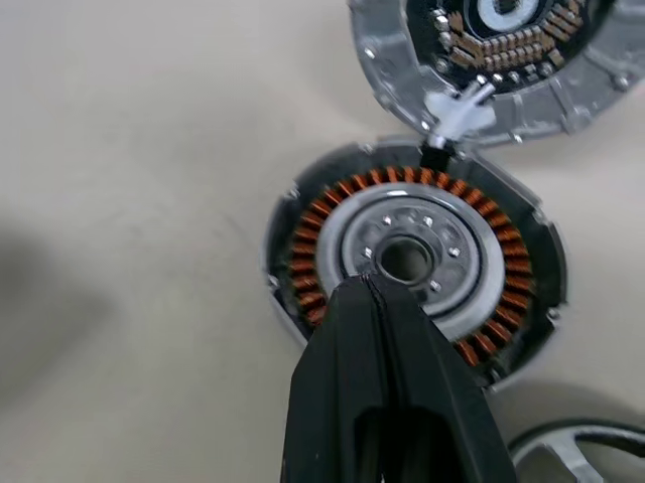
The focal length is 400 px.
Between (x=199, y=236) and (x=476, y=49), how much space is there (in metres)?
0.125

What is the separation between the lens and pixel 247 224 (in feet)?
0.556

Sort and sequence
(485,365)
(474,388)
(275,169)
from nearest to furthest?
(474,388) → (485,365) → (275,169)

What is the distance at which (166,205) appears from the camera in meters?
0.177

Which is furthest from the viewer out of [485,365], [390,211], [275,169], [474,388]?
[275,169]

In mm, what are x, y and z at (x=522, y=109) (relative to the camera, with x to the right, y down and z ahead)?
(69, -46, 134)

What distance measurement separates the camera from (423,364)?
62mm

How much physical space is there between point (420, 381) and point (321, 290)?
7.0cm

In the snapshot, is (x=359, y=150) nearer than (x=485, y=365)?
No

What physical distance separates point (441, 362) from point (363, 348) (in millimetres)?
13

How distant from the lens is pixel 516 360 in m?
0.109

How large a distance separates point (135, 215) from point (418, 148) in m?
0.123

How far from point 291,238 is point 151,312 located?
62mm

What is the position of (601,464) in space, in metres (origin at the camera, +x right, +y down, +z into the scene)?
(0.084, 0.065, 0.118)

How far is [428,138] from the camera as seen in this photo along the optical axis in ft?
0.485

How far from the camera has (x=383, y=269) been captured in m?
0.128

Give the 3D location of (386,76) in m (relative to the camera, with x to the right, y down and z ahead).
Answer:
(0.024, -0.058, 0.138)

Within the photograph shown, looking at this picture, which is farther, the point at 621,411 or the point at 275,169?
the point at 275,169

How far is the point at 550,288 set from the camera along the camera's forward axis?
12.0cm

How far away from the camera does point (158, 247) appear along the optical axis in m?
0.166

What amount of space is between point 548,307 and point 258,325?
0.096m

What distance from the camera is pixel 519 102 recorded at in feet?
0.435

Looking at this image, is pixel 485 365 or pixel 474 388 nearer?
pixel 474 388
